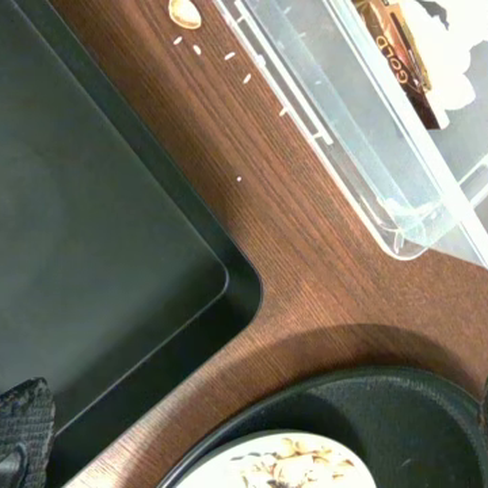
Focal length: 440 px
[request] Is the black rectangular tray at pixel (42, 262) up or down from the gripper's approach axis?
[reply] down
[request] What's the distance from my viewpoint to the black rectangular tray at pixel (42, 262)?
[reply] 9.8 in
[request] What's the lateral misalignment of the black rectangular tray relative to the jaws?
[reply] left by 5.1 in
